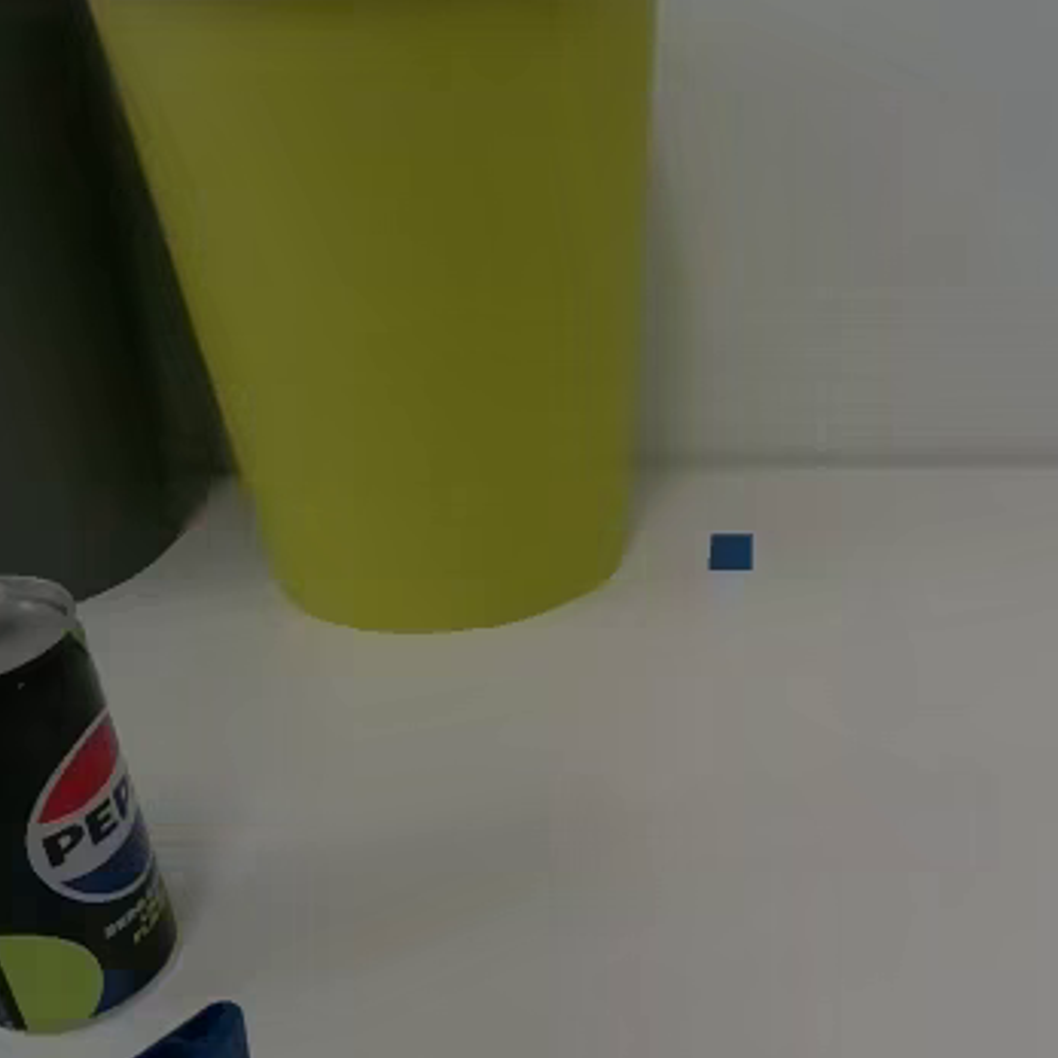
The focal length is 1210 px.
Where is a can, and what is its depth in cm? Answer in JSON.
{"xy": [53, 818], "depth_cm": 27.3}
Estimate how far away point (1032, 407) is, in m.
0.621
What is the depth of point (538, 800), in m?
0.384
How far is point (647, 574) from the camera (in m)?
0.526
